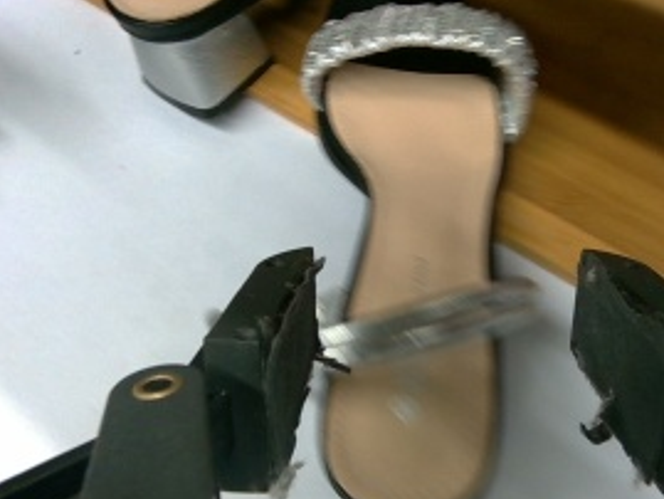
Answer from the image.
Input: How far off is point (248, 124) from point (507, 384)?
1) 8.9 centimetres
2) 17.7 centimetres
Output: 2
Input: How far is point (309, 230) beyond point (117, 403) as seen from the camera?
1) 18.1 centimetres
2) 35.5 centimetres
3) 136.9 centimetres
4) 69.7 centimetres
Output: 1
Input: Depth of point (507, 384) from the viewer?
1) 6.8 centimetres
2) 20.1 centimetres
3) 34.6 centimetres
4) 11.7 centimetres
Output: 2
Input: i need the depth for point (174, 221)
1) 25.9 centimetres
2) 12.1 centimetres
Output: 1
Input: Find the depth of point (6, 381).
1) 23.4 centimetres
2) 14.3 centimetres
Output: 1
